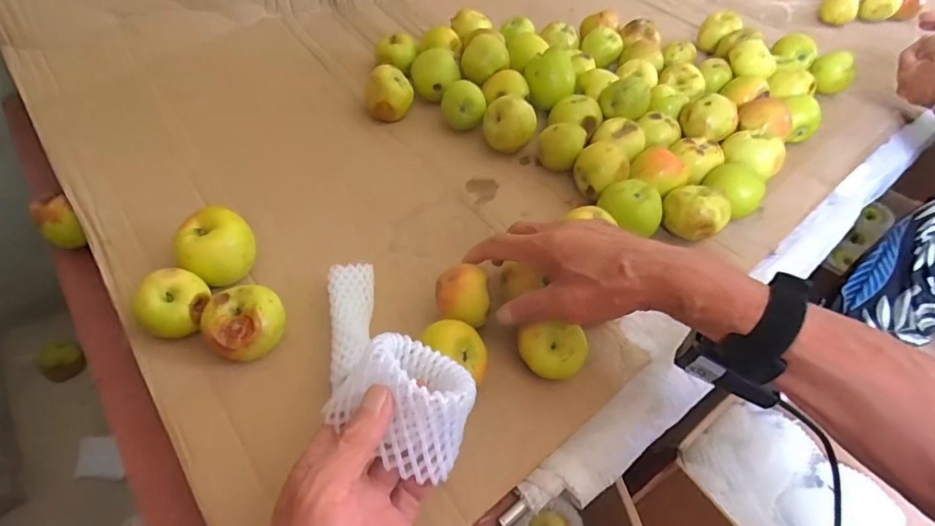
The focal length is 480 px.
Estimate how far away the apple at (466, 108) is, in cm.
59.7
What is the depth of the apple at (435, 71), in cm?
63.5
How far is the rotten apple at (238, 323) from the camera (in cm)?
38.1
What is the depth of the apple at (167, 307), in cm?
36.9
